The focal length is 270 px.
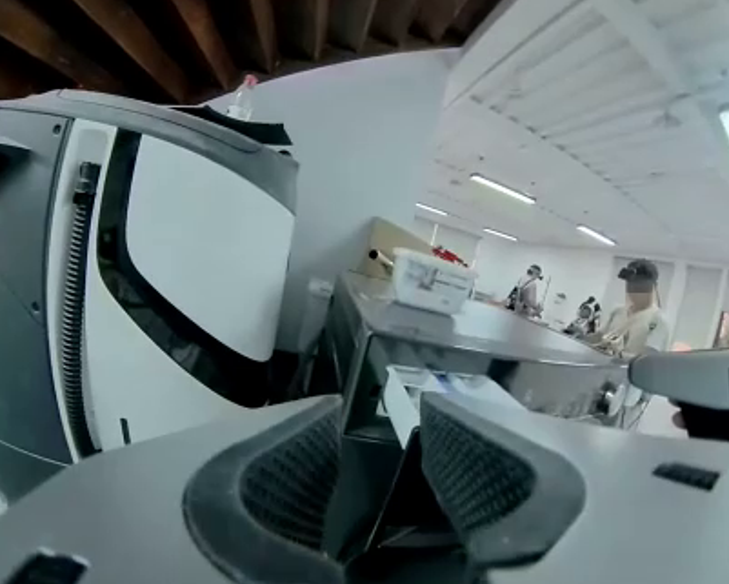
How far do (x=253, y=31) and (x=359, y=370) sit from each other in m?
1.47

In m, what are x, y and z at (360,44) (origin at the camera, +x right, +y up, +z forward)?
(-0.043, 1.425, 1.227)

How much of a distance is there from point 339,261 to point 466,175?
333.7cm

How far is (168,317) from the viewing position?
35.1cm

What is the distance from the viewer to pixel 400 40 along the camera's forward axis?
129.4 cm

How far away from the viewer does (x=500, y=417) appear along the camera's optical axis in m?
0.09

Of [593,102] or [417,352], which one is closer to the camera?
[417,352]

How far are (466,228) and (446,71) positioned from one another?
3.70 metres

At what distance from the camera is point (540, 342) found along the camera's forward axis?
44.3 cm

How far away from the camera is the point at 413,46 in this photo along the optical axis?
1.36 metres

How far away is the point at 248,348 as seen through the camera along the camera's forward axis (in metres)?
0.45

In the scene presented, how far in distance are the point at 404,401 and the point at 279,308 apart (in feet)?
1.12

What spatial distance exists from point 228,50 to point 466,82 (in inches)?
65.53

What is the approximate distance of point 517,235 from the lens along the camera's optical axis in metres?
4.92

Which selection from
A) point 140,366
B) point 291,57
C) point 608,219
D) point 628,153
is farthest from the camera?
point 608,219

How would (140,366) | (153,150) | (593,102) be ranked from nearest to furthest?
(153,150), (140,366), (593,102)

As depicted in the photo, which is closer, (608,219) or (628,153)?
(628,153)

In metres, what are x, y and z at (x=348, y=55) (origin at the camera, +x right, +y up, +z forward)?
(-0.120, 1.416, 1.309)

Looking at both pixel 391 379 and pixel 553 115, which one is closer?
pixel 391 379

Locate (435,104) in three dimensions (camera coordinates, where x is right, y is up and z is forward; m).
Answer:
(0.482, 1.302, 1.610)

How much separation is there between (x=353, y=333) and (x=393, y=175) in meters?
1.56

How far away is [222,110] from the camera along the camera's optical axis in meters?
1.27

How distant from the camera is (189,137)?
1.039 ft
